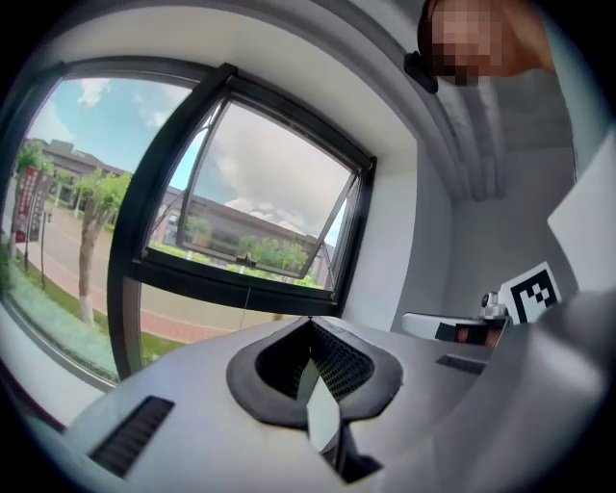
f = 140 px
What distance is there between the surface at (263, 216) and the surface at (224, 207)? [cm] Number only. 19.7
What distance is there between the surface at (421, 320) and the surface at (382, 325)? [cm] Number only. 44.3
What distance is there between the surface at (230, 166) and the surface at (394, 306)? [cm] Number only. 91.8
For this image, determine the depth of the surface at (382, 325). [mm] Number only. 486
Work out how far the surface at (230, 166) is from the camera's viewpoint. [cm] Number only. 58.2
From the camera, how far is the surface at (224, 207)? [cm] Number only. 64.0
